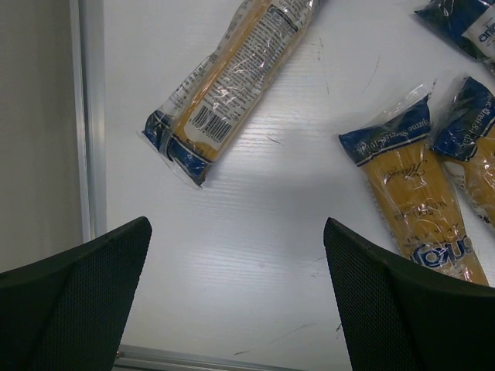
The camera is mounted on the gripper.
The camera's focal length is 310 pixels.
| lens-to-spaghetti packet located at (413,193) distance | 25 cm |
| lateral correction for the spaghetti packet located at (413,193) | Right |
